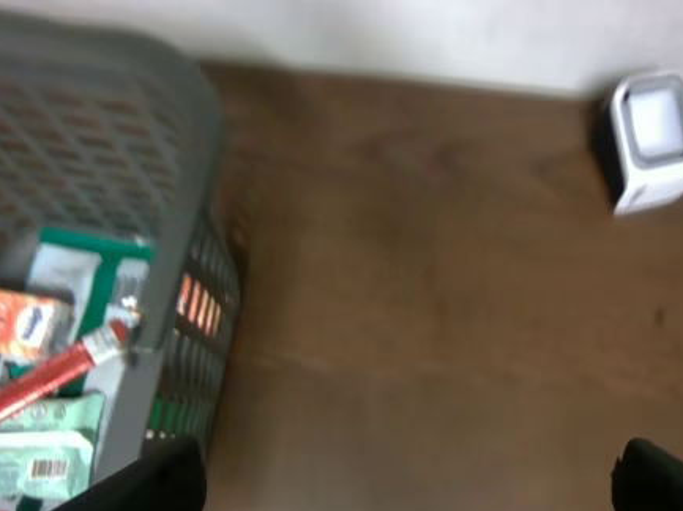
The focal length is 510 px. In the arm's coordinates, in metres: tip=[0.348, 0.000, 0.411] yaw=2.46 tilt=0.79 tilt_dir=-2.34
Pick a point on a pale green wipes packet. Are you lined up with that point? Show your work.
Pale green wipes packet: pixel (32, 464)
Going straight down, the gripper lands at: (364, 459)
Offset right in the picture ≈ -0.270 m
Offset up in the picture ≈ -0.007 m
Picture right, in the arm's axes = (cos(yaw), sin(yaw)) = (cos(2.46), sin(2.46)) = (-0.777, 0.630)
Picture up, in the arm's axes = (-sin(yaw), cos(yaw)) = (-0.630, -0.777)
Move = offset right · picture right + offset up · picture up = -0.270 · (-0.777, 0.630) + (-0.007) · (-0.630, -0.777) = (0.214, -0.165) m
Target = tip + move = (0.348, 0.000) + (0.214, -0.165) = (0.562, -0.165) m
Length of the move = √(0.214² + (-0.165)²) = 0.270 m
Lined up (within 0.02 m)? 0.270 ≥ 0.02, so no
